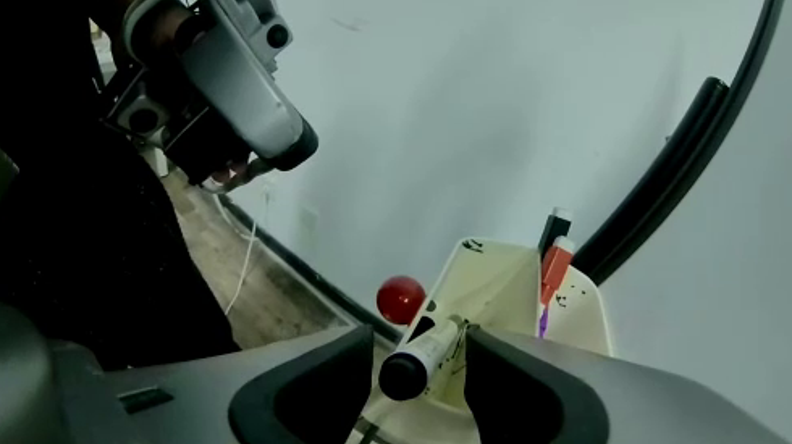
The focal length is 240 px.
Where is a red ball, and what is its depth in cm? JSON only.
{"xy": [401, 299], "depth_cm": 13.9}
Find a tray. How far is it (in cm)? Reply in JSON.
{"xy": [493, 275], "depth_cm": 17.6}
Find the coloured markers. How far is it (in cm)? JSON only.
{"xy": [551, 275], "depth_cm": 13.5}
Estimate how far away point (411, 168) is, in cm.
67.2
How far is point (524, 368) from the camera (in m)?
0.064
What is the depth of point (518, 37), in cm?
45.5
